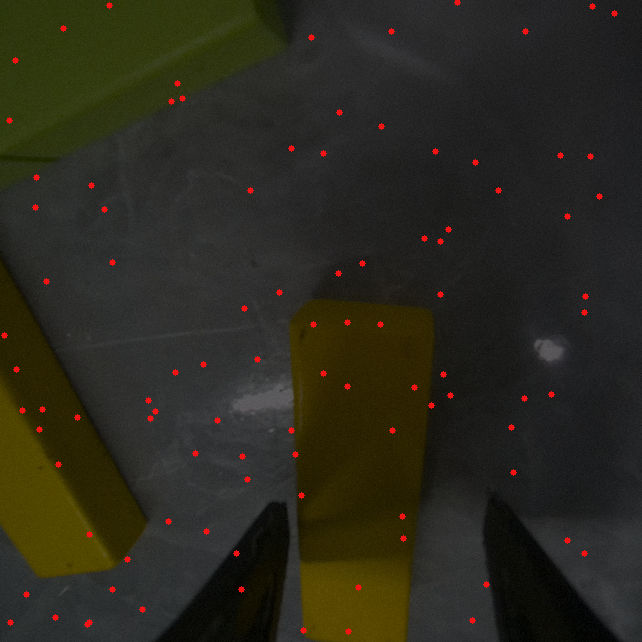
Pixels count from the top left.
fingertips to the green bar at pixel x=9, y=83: left 6.8 centimetres, up 9.4 centimetres and forward 1.4 centimetres
